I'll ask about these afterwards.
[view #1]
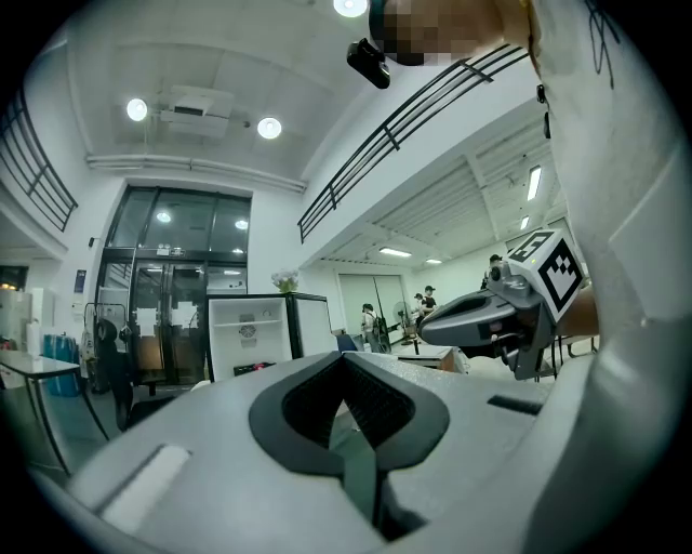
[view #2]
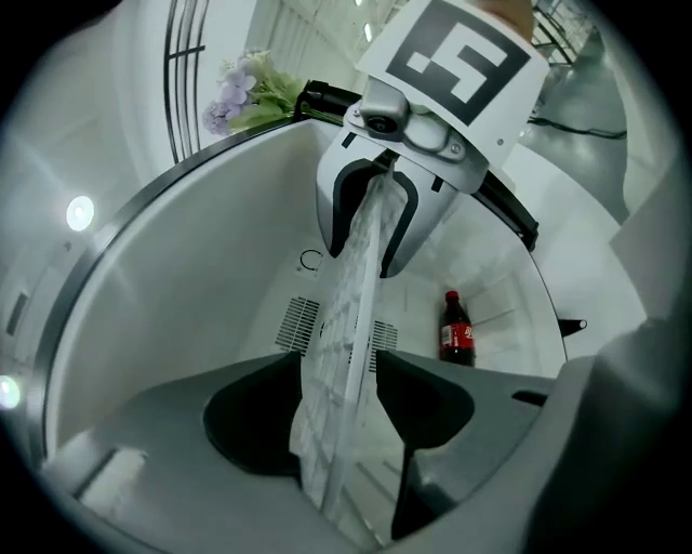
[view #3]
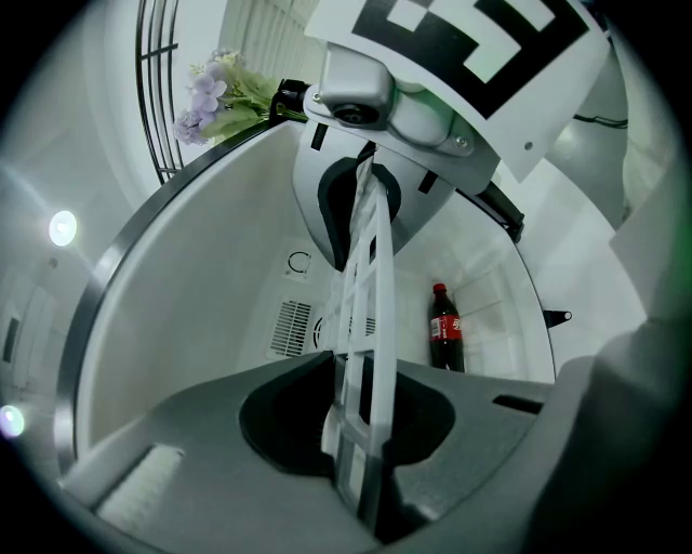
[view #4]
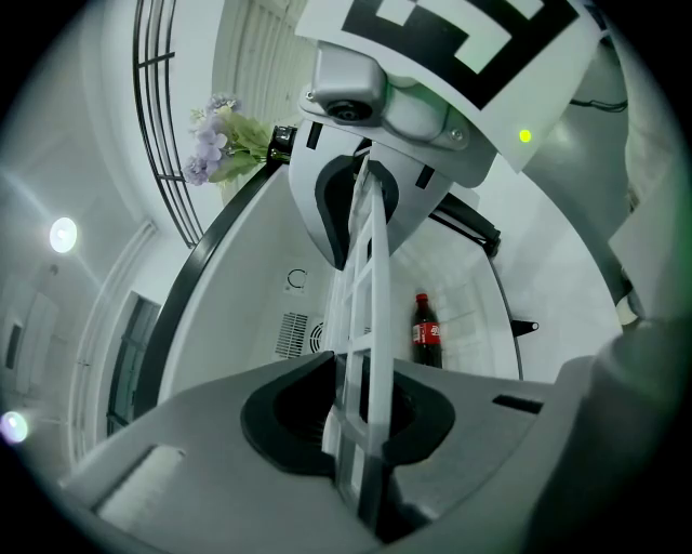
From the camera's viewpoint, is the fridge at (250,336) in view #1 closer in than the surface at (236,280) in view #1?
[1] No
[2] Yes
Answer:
[2]
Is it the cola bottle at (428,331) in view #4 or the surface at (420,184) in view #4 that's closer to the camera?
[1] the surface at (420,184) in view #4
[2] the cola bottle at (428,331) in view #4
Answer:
[1]
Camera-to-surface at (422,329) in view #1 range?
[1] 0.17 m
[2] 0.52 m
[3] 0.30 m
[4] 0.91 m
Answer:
[1]
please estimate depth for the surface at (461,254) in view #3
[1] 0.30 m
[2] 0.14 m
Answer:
[1]
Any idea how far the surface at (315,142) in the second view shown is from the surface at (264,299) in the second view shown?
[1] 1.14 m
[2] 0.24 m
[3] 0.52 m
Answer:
[2]
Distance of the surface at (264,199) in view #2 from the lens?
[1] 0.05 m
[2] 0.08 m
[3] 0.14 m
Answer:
[3]
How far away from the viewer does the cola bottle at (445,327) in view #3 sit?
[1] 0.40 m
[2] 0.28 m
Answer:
[2]
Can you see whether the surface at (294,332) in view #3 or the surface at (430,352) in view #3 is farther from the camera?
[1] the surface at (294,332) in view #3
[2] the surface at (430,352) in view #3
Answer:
[2]
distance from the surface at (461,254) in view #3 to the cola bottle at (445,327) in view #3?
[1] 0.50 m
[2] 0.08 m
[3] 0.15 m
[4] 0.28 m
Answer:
[3]
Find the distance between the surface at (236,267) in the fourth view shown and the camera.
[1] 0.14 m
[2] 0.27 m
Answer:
[1]
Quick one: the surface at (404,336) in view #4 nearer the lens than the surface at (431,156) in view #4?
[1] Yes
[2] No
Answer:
[2]
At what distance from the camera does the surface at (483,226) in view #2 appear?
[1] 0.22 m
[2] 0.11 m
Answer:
[1]
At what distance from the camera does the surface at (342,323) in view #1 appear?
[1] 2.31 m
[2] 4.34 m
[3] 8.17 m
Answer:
[2]
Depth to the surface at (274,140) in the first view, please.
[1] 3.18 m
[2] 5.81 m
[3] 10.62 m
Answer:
[1]
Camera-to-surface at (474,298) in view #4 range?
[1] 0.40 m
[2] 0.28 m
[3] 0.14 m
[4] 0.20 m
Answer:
[2]
